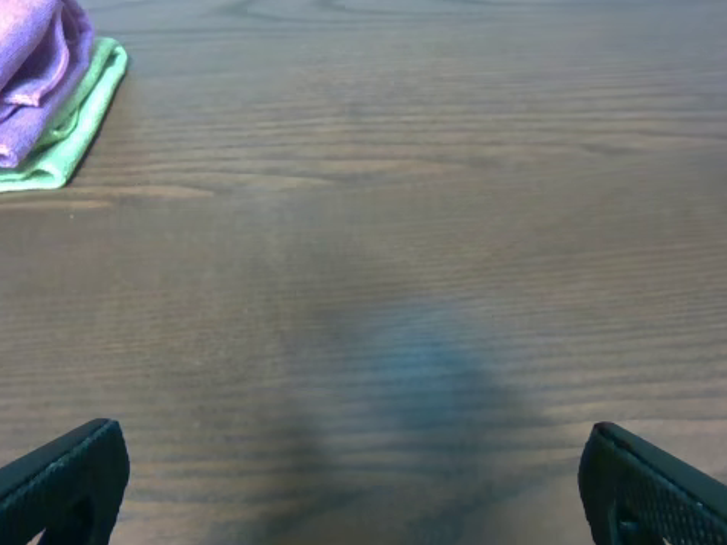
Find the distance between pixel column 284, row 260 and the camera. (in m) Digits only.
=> 0.268
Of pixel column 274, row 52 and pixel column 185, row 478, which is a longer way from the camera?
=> pixel column 274, row 52
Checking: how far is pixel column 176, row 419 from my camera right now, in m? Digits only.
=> 0.214
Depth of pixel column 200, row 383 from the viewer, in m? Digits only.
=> 0.225
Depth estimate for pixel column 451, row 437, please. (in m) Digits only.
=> 0.210
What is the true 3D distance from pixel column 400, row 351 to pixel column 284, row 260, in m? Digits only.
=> 0.082
